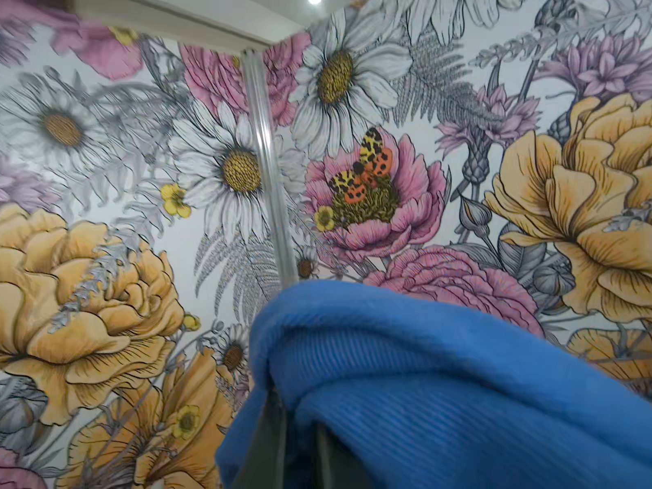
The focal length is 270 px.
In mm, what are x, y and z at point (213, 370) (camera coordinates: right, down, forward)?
(-249, 257, 590)

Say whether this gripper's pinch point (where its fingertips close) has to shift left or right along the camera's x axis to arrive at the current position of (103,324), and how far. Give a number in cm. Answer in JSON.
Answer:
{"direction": "left", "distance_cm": 35.2}

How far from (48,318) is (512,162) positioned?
0.736m

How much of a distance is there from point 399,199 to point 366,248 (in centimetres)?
13.0

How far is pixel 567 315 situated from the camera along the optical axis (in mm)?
495

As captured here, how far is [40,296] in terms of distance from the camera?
1.162ft

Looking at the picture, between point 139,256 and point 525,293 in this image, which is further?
point 525,293

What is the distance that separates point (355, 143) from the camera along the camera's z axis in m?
0.579

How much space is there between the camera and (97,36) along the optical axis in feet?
1.289

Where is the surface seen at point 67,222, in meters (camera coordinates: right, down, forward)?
(-0.386, -0.031, 0.375)

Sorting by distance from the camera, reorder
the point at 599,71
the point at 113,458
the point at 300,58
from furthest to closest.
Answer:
the point at 300,58 > the point at 113,458 > the point at 599,71

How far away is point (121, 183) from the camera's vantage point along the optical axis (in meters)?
0.431

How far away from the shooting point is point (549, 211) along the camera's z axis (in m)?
0.464

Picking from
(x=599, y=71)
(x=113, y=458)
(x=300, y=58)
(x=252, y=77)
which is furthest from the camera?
(x=252, y=77)

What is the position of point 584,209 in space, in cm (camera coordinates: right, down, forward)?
(38.2, -5.0, 44.3)

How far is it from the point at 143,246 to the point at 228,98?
0.360m

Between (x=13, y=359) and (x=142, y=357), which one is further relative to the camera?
(x=142, y=357)

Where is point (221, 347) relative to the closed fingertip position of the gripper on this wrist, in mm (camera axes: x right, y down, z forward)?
(-229, 168, 511)

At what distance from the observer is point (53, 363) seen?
36.5cm

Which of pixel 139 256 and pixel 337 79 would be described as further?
pixel 337 79

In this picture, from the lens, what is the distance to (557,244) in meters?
0.472

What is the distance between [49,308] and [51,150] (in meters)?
0.212

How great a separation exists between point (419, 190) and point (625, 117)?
269 mm

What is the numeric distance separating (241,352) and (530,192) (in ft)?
2.127

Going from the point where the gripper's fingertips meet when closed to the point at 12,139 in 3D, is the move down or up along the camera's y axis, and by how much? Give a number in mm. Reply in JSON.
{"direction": "up", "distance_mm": 177}

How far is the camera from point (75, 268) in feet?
1.261

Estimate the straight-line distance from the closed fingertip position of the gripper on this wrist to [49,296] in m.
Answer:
0.472
